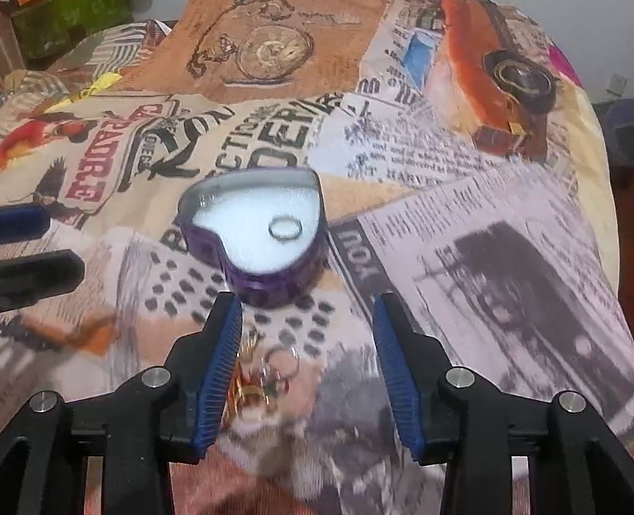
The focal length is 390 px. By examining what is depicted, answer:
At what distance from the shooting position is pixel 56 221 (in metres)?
0.28

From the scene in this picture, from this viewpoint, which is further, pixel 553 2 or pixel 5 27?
pixel 5 27

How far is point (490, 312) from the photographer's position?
0.23 metres

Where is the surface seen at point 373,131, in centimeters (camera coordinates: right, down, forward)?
(5.2, -11.4, 33.5)

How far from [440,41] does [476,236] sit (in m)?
0.52

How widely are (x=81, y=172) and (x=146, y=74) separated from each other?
0.33 m

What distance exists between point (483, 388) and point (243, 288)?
0.17m

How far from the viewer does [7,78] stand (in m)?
0.78

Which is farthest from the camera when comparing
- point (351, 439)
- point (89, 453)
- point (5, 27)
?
point (5, 27)

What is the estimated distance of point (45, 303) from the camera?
0.21 m

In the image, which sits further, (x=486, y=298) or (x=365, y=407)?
(x=486, y=298)

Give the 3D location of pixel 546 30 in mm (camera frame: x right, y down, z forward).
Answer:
(895, -827, 1091)

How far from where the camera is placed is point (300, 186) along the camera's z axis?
0.27m

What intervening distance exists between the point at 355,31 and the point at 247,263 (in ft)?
1.69

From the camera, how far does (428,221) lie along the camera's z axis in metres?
0.28

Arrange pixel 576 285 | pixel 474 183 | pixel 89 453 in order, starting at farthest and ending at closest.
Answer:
1. pixel 474 183
2. pixel 576 285
3. pixel 89 453

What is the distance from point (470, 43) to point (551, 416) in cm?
71.6

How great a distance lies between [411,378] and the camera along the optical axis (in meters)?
0.08

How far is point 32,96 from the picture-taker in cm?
74.7

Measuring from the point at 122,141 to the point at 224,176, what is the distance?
0.17 meters

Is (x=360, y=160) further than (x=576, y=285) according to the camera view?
Yes

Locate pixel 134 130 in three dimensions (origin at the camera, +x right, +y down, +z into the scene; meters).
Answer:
(-0.193, -0.130, 0.359)

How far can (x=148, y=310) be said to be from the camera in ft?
0.73
